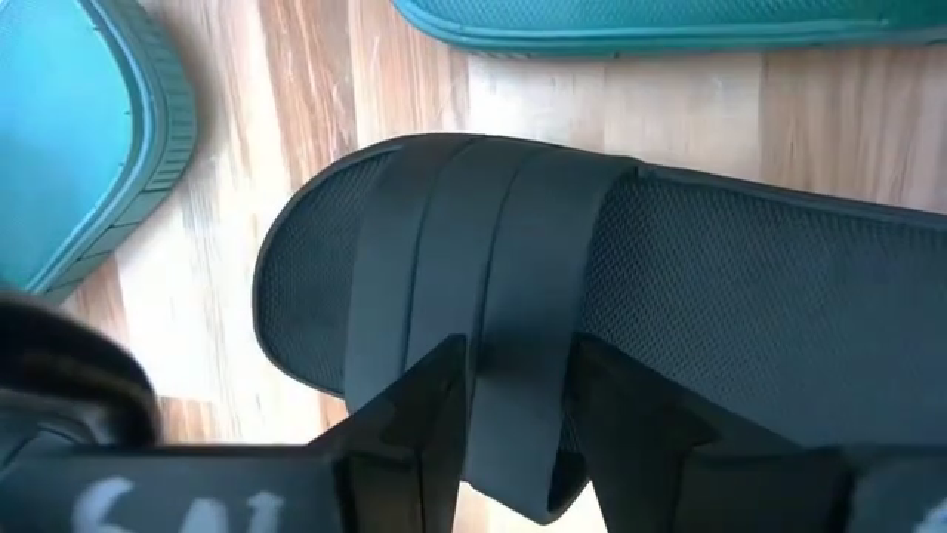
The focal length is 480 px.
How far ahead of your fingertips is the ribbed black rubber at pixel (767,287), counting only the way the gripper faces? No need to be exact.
2 cm.

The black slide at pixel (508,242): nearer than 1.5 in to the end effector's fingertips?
Yep.

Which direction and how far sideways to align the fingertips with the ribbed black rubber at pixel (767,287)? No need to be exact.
Right by 7 cm.

